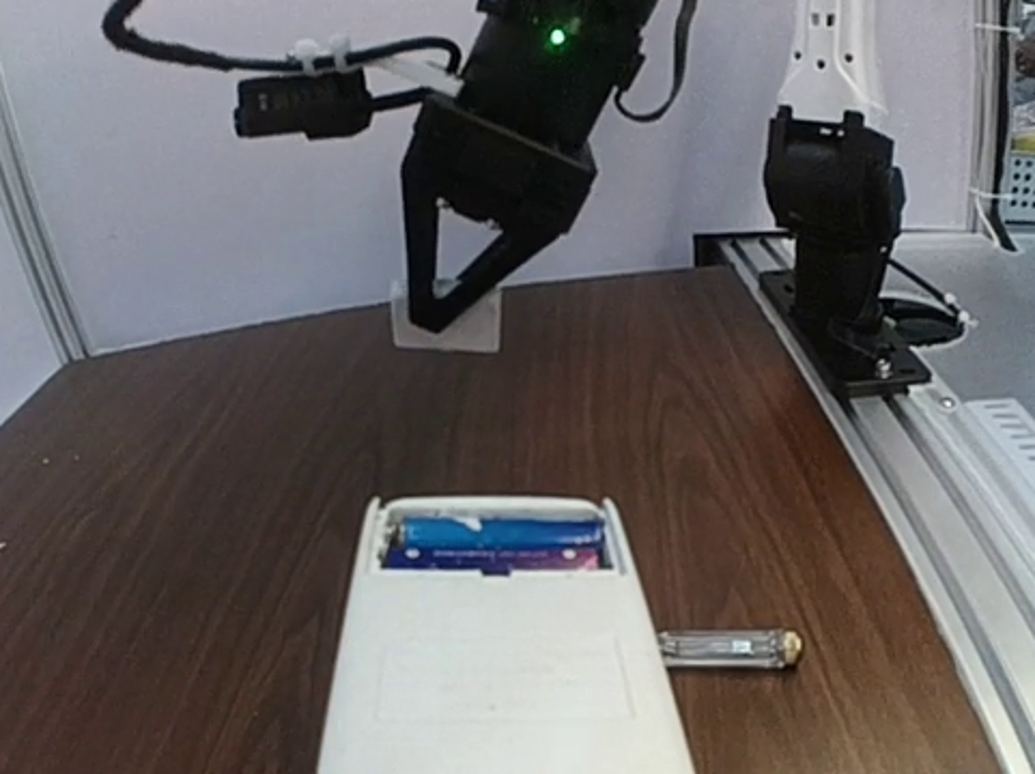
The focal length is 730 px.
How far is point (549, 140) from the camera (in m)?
0.24
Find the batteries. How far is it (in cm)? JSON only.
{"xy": [500, 542], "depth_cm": 14.1}
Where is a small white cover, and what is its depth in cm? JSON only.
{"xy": [476, 330], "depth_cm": 32.0}
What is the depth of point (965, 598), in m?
0.26
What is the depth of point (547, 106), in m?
0.24
